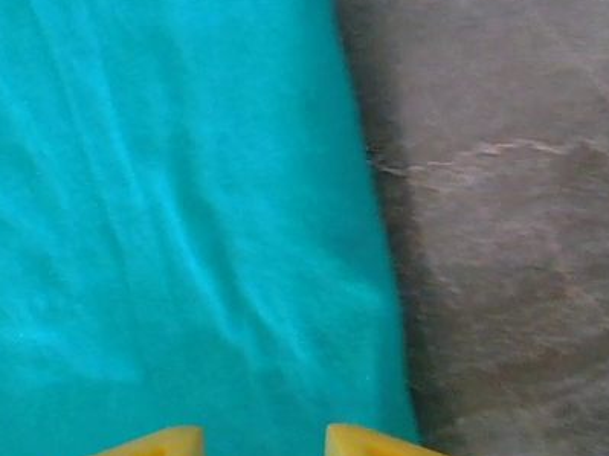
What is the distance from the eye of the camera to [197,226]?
13.3 cm

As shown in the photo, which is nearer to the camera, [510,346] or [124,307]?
[510,346]

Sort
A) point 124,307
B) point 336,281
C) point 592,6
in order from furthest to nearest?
1. point 124,307
2. point 336,281
3. point 592,6

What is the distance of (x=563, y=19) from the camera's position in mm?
101

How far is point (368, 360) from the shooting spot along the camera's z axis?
11.8 centimetres

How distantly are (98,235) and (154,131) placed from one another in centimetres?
3.3

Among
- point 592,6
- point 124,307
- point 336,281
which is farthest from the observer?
point 124,307

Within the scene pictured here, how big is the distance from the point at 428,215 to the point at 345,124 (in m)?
0.02

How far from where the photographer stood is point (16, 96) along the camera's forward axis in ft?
0.52

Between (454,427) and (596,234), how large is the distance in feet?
0.15

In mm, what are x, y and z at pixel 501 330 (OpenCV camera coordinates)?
(35, 19, 111)

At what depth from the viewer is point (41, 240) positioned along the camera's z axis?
160 mm

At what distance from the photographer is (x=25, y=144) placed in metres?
0.16

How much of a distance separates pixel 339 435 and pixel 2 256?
4.95 inches

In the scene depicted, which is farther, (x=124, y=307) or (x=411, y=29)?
(x=124, y=307)

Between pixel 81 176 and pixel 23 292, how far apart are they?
1.61 inches

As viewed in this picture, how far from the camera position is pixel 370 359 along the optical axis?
11.8cm

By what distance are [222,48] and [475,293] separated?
72 mm

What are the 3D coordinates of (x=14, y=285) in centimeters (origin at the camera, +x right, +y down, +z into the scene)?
(-8.3, 1.7, 16.6)

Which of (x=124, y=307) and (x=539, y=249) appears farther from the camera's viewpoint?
(x=124, y=307)

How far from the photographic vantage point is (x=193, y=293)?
0.14 m

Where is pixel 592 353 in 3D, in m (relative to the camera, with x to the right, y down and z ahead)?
(0.049, 0.021, 0.104)

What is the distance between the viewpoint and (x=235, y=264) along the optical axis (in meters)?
0.13
